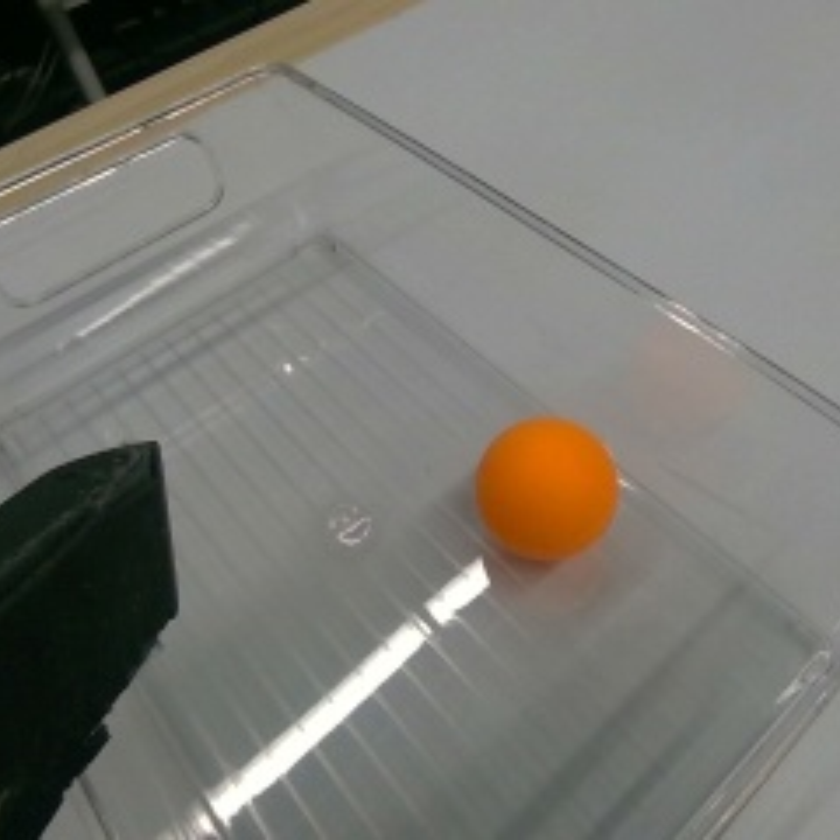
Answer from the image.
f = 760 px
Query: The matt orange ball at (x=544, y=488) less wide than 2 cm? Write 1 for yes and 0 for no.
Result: 0
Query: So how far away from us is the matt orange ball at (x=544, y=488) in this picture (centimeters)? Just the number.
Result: 20.2
